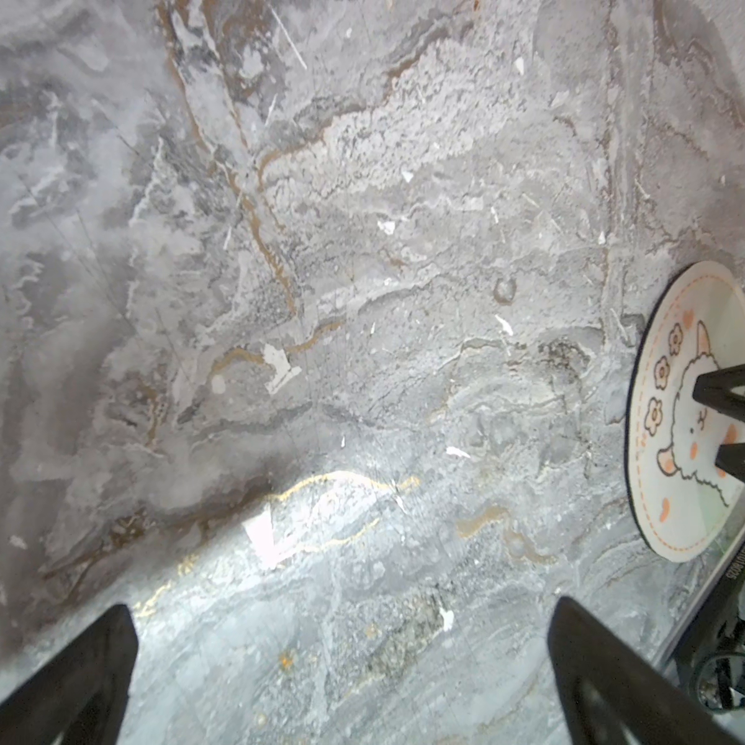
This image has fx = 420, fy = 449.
Where does the coaster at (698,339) sit, left or right, with respect to the gripper?
Answer:
Right
Along the approach direction, how far is the coaster past the fingertips? I need it in inches.
Answer:
Approx. 7.1 inches
